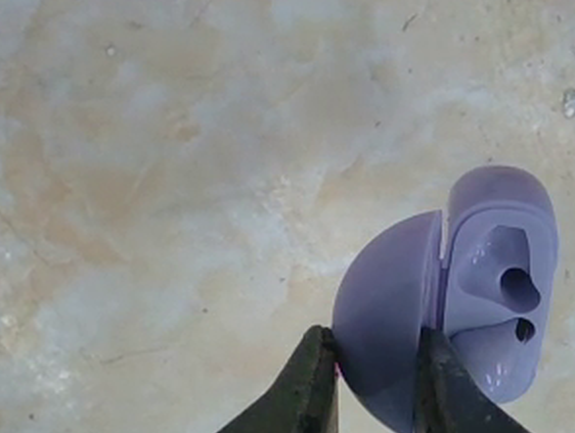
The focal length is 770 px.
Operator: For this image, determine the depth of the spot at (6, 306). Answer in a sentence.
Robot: In camera coordinates, the spot at (6, 306) has a depth of 9.2 in.
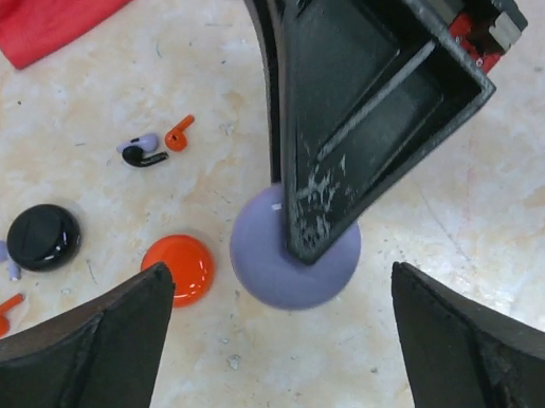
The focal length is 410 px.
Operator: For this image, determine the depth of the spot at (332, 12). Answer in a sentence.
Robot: In camera coordinates, the spot at (332, 12) has a depth of 4.8 in.
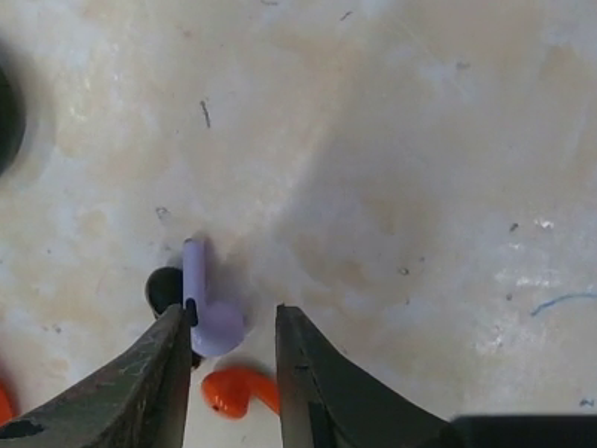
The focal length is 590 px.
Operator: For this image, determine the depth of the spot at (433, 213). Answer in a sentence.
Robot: In camera coordinates, the spot at (433, 213) has a depth of 5.9 in.
